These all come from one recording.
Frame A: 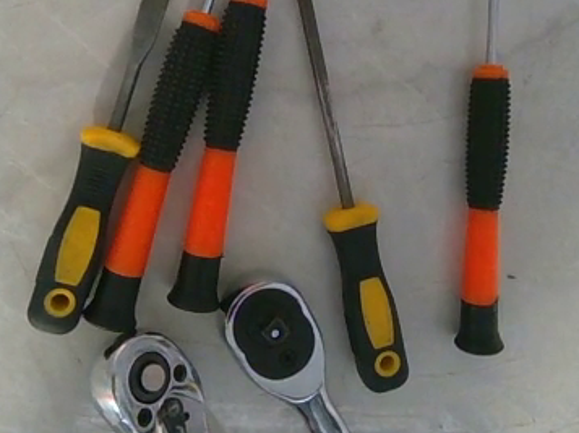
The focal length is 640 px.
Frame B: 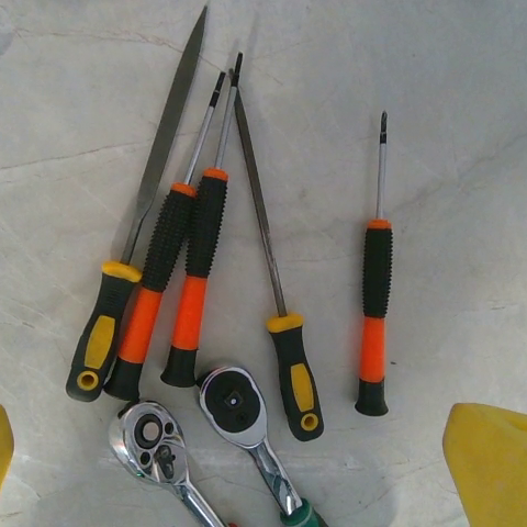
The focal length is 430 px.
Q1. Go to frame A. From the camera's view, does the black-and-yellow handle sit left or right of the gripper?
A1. left

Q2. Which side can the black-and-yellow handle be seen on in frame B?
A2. left

